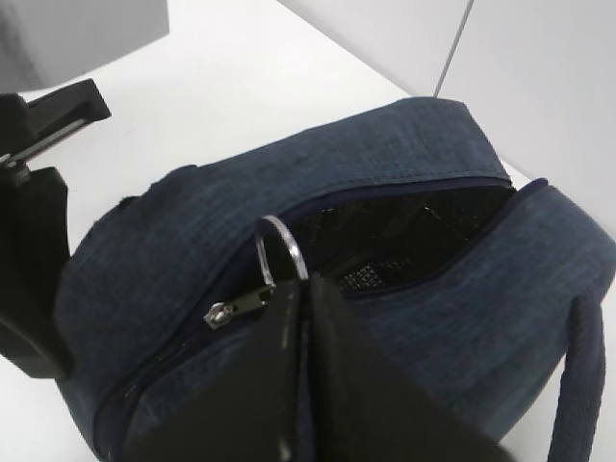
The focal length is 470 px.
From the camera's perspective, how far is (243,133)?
1.716 feet

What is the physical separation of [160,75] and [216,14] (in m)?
0.18

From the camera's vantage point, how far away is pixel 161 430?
6.2 centimetres

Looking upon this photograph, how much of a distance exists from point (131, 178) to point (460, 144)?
352 millimetres

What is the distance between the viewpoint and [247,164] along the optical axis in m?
0.15

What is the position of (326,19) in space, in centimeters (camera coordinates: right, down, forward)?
(2.4, -27.8, 68.2)

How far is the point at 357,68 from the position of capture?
64.4cm

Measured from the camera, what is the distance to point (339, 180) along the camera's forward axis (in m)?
0.15

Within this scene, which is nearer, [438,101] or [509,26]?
[438,101]

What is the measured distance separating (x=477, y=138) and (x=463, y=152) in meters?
0.02

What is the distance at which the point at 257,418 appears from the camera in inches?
2.55

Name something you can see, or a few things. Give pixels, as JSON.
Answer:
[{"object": "grey box", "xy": [77, 29]}]

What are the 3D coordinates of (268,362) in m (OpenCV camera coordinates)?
(-0.007, 0.025, 0.080)

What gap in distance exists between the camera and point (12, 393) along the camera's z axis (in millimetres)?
312

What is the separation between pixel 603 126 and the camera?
17.37 inches

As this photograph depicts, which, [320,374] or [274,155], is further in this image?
[274,155]

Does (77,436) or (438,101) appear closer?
(438,101)

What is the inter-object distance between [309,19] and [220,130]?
0.29 m
